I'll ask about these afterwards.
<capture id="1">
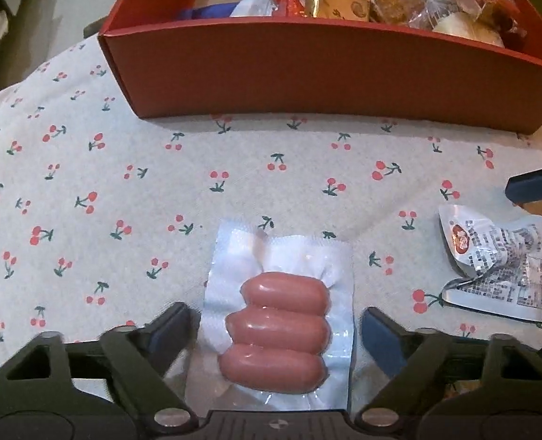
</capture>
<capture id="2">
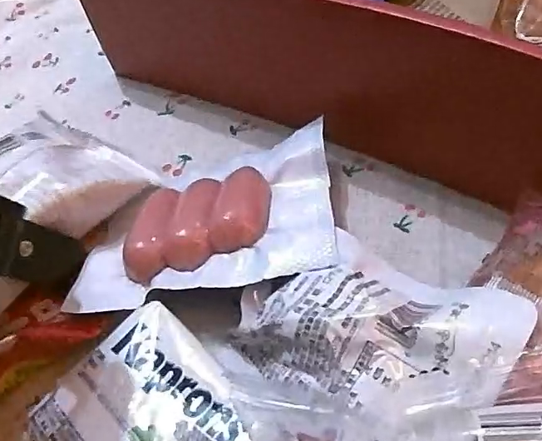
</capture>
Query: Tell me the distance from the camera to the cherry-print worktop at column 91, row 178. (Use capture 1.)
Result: Maybe 18.7 cm.
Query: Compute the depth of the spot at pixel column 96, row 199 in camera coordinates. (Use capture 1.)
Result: I'd estimate 18.2 cm.
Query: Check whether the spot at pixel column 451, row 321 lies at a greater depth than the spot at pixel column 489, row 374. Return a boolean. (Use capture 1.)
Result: true
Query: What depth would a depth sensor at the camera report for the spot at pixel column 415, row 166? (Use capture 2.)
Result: 21.9 cm, roughly.
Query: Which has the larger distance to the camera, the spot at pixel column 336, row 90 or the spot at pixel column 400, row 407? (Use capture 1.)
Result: The farther one is the spot at pixel column 336, row 90.
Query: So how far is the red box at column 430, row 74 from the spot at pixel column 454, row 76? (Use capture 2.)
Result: Around 0.9 cm, point to point.
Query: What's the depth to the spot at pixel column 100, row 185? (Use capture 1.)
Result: Estimated at 18.5 cm.
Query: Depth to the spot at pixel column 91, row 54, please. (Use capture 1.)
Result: That's 23.2 cm.
